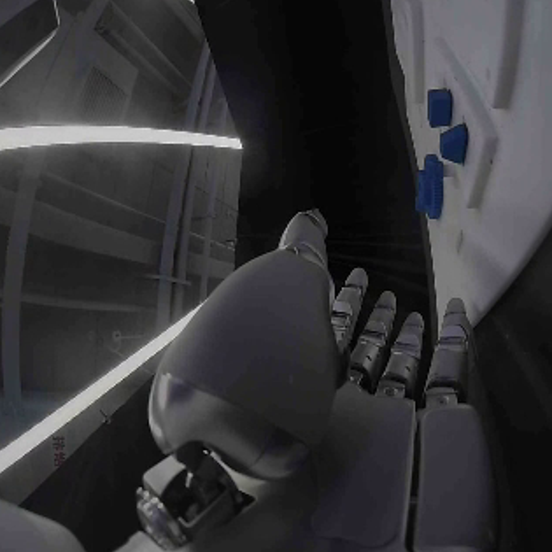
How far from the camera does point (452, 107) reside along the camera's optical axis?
0.114m

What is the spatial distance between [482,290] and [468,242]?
0.113ft

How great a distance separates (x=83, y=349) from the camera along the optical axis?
1.972 m

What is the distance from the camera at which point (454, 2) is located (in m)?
0.072

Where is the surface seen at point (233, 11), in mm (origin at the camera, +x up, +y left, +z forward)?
(1270, 281, 1064)

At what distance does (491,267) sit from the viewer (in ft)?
0.326

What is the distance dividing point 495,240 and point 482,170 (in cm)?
3.1

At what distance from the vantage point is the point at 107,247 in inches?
74.62

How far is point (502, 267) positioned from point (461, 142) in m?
0.062

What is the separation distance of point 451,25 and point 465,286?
14.8 cm

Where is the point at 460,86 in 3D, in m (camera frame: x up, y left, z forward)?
(0.086, -0.109, 0.095)

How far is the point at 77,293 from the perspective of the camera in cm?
182.2

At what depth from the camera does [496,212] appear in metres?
0.088

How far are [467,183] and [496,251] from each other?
39 mm

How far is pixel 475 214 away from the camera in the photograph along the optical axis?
0.116m

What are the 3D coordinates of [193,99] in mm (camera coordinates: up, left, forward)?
(1904, 1165, 2780)

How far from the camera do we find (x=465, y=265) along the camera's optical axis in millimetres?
142
